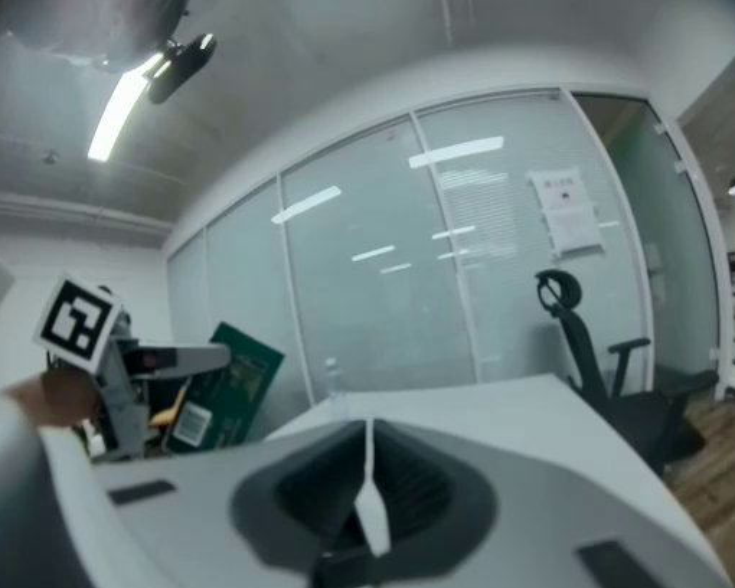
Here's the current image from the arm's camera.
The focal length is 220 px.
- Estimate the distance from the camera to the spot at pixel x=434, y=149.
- 1.18 meters
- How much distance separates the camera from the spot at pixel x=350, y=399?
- 0.90 meters
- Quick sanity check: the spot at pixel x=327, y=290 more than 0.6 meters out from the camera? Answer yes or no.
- Yes
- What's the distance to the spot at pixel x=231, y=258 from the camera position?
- 1.79 meters
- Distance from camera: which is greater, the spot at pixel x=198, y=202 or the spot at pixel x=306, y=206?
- The spot at pixel x=198, y=202
